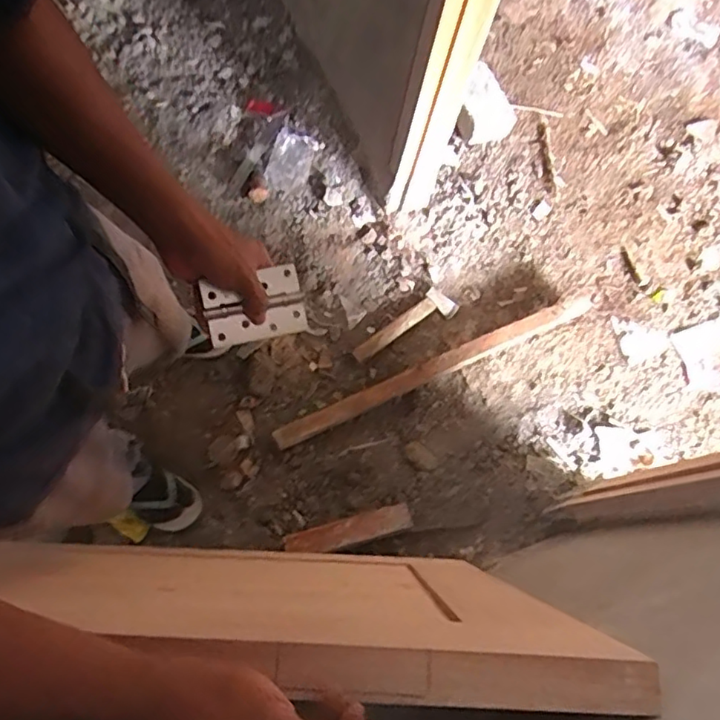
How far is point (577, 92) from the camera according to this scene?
1723 millimetres

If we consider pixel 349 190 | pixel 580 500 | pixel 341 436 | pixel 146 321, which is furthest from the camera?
pixel 349 190

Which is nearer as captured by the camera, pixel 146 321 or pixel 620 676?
pixel 620 676

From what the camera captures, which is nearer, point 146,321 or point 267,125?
point 146,321

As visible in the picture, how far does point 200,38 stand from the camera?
1601 millimetres

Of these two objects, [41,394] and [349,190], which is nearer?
[41,394]

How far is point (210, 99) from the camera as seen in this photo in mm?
1549

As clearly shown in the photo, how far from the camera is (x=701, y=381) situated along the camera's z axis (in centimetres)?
150.2

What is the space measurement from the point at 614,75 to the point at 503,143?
1.406 ft

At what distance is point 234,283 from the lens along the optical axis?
1.866 feet

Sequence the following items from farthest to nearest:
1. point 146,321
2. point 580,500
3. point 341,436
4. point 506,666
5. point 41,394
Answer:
point 341,436, point 580,500, point 146,321, point 41,394, point 506,666

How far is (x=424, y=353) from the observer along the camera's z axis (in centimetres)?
145.8

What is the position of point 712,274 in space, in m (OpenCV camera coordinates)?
(0.958, -0.233, 1.606)

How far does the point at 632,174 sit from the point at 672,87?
1.081 ft

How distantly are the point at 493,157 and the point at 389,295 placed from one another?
0.524 metres

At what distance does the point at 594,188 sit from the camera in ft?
5.328

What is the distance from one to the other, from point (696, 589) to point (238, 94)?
149.2 cm

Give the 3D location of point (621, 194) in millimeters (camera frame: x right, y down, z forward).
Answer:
(737, -465, 1666)

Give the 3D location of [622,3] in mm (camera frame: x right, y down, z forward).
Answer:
(788, -1071, 1776)

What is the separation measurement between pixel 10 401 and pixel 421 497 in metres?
1.044

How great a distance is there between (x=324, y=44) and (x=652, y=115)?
0.998 m

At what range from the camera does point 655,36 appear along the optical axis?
5.853 ft

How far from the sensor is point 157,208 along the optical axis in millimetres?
515
